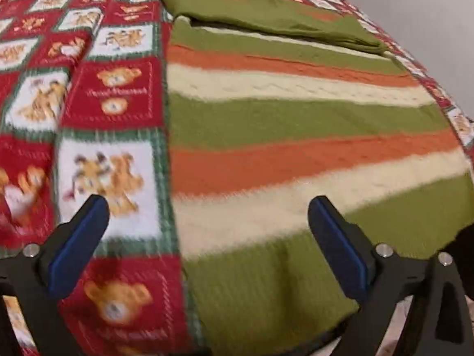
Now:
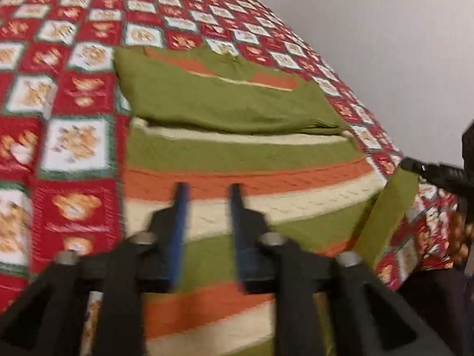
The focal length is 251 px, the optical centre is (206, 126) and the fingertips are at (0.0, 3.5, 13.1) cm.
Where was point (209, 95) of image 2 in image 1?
[250, 9]
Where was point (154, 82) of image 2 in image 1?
out of view
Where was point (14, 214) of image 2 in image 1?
[54, 89]
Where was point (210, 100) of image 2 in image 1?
[251, 12]
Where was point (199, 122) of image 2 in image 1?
[241, 23]
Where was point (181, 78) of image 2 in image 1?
out of view
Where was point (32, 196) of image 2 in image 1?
[74, 75]
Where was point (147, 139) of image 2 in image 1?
[191, 30]
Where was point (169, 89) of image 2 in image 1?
[211, 3]
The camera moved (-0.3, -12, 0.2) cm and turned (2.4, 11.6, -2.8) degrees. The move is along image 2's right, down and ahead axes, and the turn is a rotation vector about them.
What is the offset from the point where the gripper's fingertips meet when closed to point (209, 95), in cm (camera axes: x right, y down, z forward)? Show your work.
In image 1: (250, 9)
Lens distortion: too large to triangulate
Depth by eye ≈ 37.0 cm
Right of the camera = (x − centre x) × depth ÷ focal length = (209 − 206) × 37.0 ÷ 251 = 0.4 cm
Down from the camera = (y − centre y) × depth ÷ focal length = (95 − 126) × 37.0 ÷ 251 = -4.6 cm
Offset = (right, down, depth) − fingertips = (0.4, -4.6, 37.0) − (0.0, 3.5, 13.1) = (0.4, -8.1, 23.9) cm
Would closing now pinch that exact spot? no
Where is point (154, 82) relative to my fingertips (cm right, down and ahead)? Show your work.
In image 1: out of view, so can't triangulate
Depth by eye ≈ 34.0 cm
Right of the camera ≈ -7.3 cm
Down from the camera ≈ -6.1 cm
Offset = (right, down, depth) − fingertips = (-7.3, -6.1, 34.0) − (0.0, 3.5, 13.1) = (-7.3, -9.6, 20.9) cm
Would closing now pinch that exact spot? no
